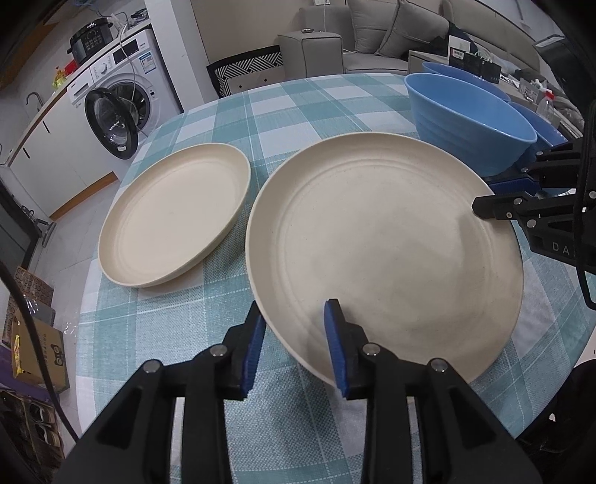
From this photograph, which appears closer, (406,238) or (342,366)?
(342,366)

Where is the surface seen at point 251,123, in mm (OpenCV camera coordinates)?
(-73, -203, 327)

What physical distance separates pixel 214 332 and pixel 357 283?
0.108 m

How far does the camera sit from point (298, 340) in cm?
11.9

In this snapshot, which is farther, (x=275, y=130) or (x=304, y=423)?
(x=275, y=130)

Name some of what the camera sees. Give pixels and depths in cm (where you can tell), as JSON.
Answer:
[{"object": "smaller cream plate", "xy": [174, 212], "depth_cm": 22.6}, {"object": "washing machine", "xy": [119, 115]}, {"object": "large cream plate", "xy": [387, 242], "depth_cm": 15.8}, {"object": "checked table", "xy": [298, 111], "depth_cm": 33.0}, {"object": "big blue bowl", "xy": [469, 123], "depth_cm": 12.7}, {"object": "grey sofa", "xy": [391, 29]}]

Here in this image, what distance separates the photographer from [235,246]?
19.3cm

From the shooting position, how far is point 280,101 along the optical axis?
36.8 cm

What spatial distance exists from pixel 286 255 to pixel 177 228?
0.135 m

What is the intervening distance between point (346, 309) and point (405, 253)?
61 mm

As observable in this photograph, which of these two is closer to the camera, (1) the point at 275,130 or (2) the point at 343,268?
(2) the point at 343,268

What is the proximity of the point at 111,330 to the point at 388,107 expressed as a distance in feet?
1.618

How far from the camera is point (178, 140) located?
0.346 metres

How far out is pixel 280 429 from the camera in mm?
110

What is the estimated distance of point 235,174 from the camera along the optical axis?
0.236 meters

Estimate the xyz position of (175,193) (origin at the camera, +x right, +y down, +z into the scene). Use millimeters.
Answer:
(-146, -66, 242)

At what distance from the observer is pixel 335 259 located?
0.155 m

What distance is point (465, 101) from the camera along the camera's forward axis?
0.654 ft
